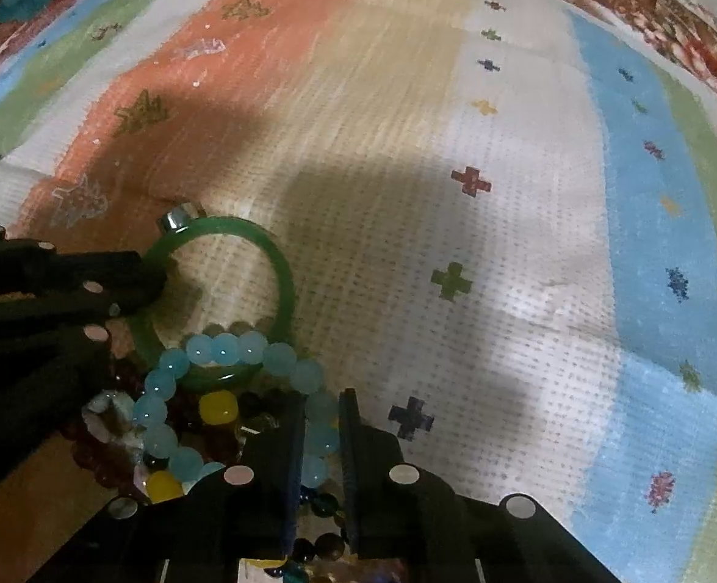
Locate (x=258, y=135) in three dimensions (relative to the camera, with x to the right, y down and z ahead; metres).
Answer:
(-0.049, -0.080, 0.174)

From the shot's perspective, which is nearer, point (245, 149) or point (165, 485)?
point (165, 485)

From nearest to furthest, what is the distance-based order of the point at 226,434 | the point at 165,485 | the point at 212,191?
the point at 165,485
the point at 226,434
the point at 212,191

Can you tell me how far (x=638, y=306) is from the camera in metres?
0.152

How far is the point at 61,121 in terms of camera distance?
0.176 m

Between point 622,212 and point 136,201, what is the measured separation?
10.26 inches

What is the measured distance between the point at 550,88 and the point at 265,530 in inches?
11.27

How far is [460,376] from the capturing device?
0.136 meters

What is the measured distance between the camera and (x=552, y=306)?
14.7cm

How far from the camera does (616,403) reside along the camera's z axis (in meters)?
0.133

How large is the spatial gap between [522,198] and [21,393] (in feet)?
0.655

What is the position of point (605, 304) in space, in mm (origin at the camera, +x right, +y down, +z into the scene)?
(117, 4, 150)

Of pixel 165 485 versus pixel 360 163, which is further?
pixel 360 163

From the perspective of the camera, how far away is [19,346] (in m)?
0.058

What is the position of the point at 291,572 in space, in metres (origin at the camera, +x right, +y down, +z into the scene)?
(-0.022, 0.099, 0.104)

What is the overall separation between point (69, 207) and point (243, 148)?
0.329ft

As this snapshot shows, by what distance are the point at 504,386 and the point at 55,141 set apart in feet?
0.938

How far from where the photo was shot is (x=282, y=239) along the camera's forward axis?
153 millimetres

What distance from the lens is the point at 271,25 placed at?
0.215 m

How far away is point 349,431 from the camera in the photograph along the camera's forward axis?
9.1 centimetres

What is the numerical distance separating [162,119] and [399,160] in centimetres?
13.5

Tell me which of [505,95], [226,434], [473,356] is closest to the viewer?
[226,434]

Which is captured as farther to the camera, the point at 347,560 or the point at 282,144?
the point at 282,144
